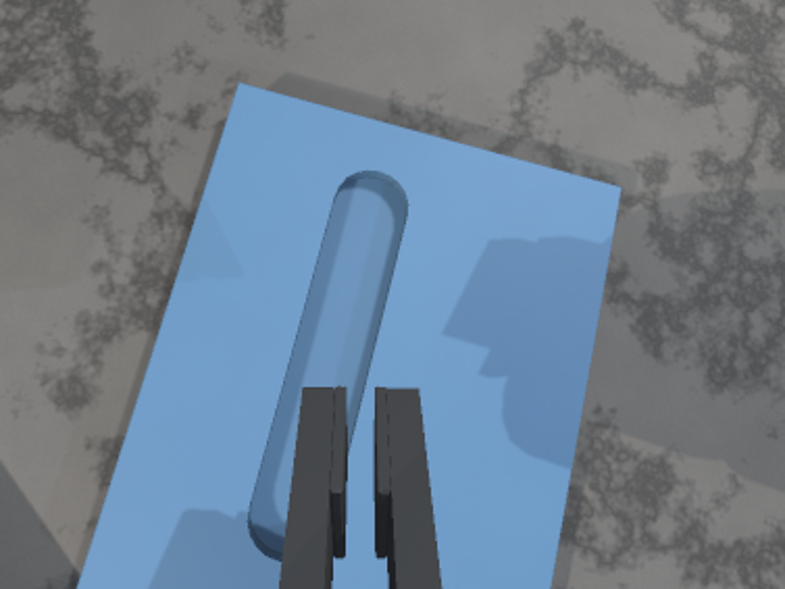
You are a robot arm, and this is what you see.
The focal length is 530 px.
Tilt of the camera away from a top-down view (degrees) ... 11
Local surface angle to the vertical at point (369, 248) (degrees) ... 90
